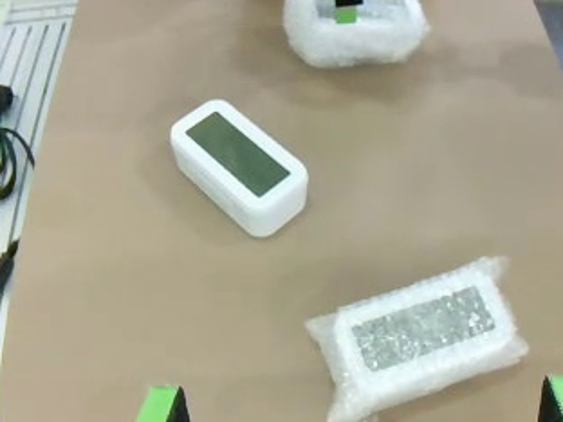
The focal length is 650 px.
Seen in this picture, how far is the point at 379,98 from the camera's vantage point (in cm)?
70.1

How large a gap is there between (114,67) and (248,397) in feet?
1.38

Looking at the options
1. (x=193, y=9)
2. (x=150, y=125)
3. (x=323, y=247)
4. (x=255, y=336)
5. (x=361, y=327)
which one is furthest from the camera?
(x=193, y=9)

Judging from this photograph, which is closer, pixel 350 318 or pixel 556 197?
pixel 350 318

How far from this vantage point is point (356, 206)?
0.62 m

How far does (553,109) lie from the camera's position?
687 millimetres

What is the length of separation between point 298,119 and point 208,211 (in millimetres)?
143

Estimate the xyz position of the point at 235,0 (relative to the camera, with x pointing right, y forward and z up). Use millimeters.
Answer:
(-61, 800, 264)

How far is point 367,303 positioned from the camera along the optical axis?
50.8 cm

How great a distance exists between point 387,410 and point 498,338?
0.11m

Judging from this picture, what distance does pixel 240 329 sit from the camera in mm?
558

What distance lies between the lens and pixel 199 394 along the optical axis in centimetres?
52.6

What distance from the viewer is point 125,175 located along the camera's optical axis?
0.65 meters

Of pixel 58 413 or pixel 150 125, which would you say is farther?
pixel 150 125

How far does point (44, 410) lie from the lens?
0.52 meters

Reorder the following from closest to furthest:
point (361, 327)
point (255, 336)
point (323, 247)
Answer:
1. point (361, 327)
2. point (255, 336)
3. point (323, 247)

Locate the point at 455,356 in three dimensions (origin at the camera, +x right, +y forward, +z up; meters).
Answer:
(0.131, 0.478, -0.111)

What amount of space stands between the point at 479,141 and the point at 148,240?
35.0cm

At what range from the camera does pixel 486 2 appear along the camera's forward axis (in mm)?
794

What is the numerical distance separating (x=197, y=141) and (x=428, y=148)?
0.23m

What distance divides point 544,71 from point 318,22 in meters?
0.28

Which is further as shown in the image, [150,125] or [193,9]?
[193,9]

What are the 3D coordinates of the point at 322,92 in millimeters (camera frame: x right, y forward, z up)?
(43, 707, 129)
